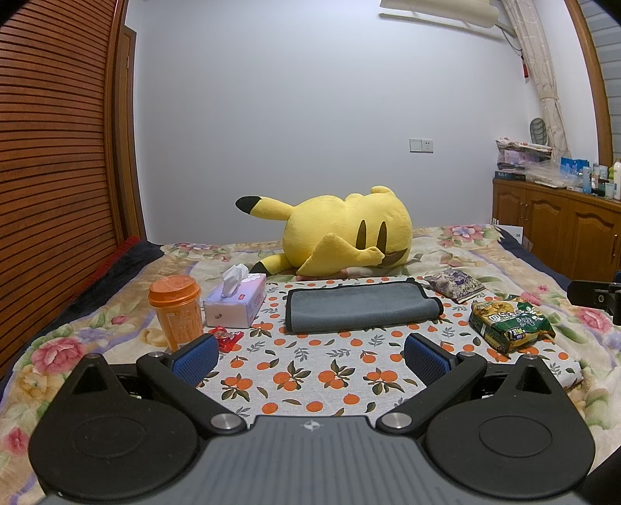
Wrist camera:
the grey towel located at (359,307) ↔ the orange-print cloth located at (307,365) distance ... 0.187 m
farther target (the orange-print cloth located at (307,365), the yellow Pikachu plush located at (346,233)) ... the yellow Pikachu plush
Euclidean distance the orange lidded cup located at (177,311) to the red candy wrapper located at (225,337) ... 0.124 m
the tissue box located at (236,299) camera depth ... 0.521 m
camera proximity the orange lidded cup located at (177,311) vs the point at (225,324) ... the orange lidded cup located at (177,311)
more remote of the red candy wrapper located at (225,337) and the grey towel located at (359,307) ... the grey towel
